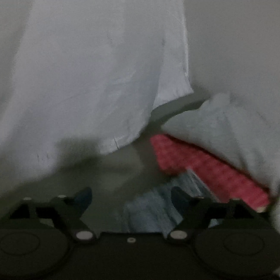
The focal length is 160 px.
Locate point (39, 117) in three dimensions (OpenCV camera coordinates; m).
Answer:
(-0.194, -0.047, 0.261)

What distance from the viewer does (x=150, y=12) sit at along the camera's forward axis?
279 mm

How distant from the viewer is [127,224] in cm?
16.3

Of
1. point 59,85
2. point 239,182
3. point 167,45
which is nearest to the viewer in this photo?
point 239,182

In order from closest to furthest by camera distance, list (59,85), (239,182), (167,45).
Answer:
1. (239,182)
2. (59,85)
3. (167,45)

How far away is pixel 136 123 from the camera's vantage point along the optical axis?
366 millimetres

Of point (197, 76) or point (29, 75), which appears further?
point (197, 76)

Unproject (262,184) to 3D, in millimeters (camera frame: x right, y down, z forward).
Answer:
(159, 54, 154)

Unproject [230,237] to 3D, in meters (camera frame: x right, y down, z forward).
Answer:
(0.037, 0.037, 0.047)

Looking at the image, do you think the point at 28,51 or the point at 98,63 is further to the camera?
the point at 98,63

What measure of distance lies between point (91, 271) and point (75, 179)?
0.298m

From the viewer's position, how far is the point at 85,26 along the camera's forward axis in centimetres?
22.7

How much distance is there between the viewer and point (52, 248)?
4.0 cm

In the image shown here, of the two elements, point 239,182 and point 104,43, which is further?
point 104,43

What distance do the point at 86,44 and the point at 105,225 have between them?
320mm

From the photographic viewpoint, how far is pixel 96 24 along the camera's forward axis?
0.771ft

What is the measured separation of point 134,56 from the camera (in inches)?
12.06

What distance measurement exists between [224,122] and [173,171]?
0.107 metres

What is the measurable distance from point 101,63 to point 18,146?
24.4cm

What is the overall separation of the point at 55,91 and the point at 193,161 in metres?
0.263

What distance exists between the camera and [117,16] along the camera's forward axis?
0.813 feet

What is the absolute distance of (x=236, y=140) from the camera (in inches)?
7.17

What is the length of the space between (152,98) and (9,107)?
1.033ft
